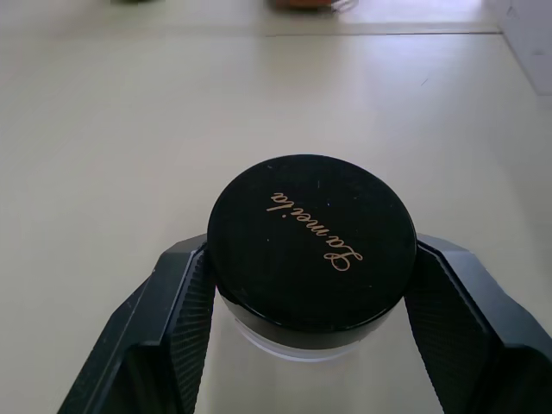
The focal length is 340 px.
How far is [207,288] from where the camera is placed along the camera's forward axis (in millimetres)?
80

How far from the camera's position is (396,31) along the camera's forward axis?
24.0cm

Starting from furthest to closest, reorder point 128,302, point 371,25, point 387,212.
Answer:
point 371,25 → point 387,212 → point 128,302

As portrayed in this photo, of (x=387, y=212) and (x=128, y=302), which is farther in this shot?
(x=387, y=212)

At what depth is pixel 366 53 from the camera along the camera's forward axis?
0.731 ft

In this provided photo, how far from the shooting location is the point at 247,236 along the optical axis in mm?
80

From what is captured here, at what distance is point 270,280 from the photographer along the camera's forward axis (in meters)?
0.074

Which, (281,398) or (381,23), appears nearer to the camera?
(281,398)

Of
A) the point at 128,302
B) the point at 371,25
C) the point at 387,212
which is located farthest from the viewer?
the point at 371,25

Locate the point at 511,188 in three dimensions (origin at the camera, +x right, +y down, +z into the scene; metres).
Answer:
(0.102, -0.008, 0.145)

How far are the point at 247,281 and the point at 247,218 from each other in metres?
0.016

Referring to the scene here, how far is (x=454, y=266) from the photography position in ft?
0.226

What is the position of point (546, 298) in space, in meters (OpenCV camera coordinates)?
(0.091, 0.031, 0.113)

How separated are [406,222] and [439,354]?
0.030 metres

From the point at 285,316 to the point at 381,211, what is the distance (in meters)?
0.035

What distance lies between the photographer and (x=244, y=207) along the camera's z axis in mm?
85

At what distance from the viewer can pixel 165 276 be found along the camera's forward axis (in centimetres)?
6.9

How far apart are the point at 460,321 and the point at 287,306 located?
33 millimetres

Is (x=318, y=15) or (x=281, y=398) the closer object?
(x=281, y=398)

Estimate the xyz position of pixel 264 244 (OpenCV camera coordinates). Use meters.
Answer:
(-0.003, 0.009, 0.079)

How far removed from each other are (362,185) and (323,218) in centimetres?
1.5

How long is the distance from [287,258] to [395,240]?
0.026m

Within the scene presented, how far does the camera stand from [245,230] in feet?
0.266
